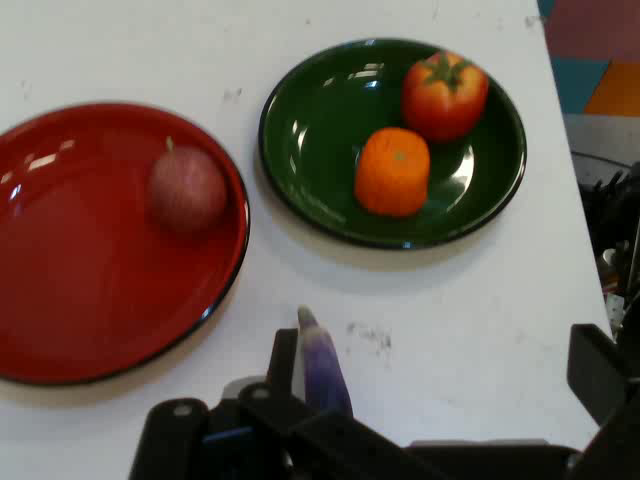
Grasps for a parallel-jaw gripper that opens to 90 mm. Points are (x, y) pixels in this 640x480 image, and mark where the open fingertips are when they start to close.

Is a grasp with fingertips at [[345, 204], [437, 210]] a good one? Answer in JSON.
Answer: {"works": false, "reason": "slips"}

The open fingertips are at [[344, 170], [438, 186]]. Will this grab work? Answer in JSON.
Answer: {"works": true}

